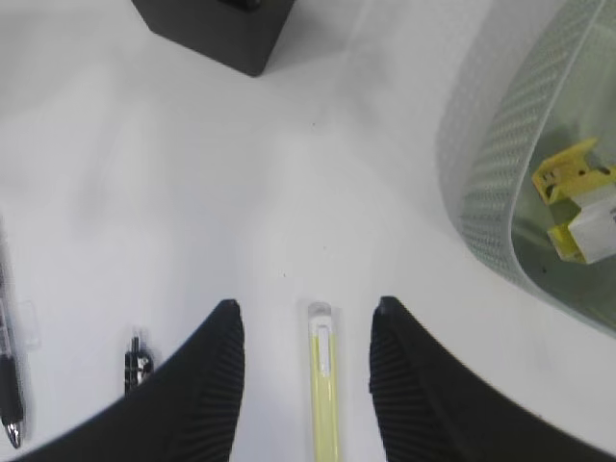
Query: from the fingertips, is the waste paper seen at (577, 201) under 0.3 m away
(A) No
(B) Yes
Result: (B)
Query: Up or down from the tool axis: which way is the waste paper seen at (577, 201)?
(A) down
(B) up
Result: (A)
